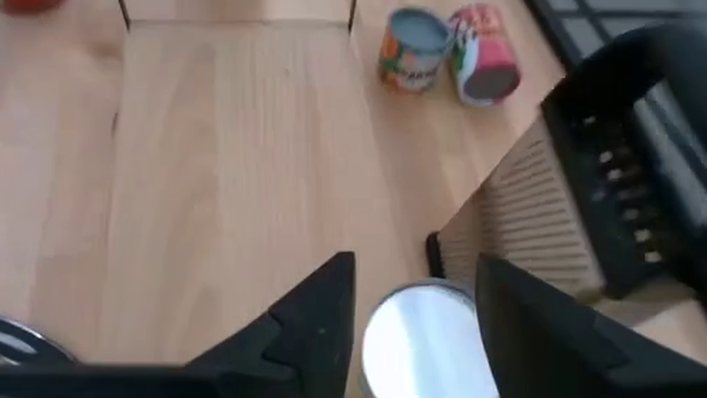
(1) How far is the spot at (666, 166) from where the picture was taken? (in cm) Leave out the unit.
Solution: 18.2
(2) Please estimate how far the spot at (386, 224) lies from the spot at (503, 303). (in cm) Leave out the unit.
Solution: 25.6
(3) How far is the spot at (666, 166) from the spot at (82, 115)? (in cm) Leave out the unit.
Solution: 43.2
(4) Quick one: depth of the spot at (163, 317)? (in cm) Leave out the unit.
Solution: 28.4
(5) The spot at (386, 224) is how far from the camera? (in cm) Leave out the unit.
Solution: 33.9
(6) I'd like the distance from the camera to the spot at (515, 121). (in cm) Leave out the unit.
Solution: 47.7
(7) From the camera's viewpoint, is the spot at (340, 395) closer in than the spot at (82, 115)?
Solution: Yes.
